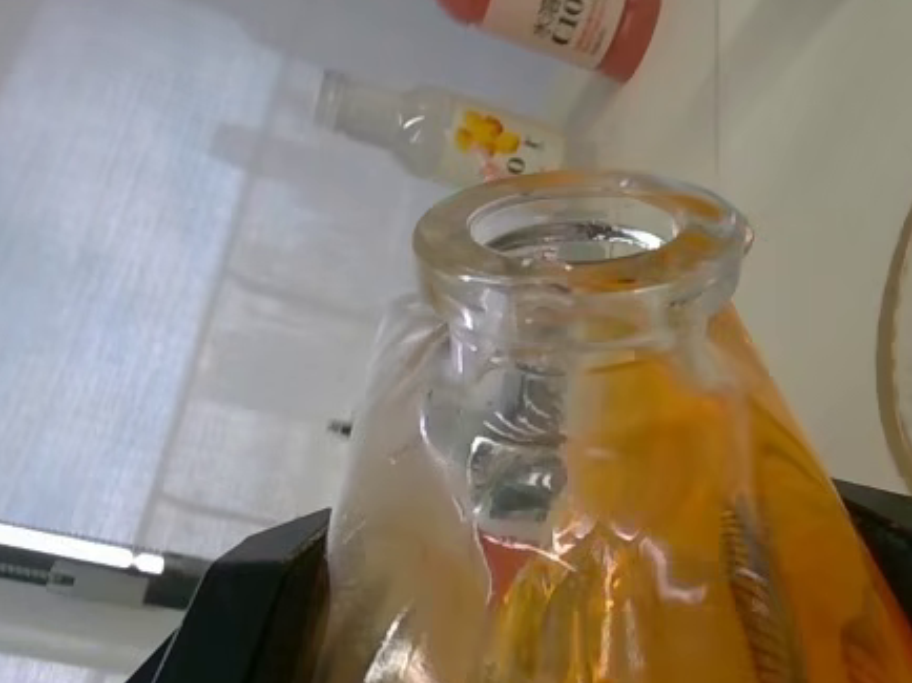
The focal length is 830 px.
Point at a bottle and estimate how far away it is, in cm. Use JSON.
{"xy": [454, 139], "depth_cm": 54.9}
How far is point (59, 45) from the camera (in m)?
0.856
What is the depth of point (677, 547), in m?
0.070
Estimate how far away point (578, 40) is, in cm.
51.7
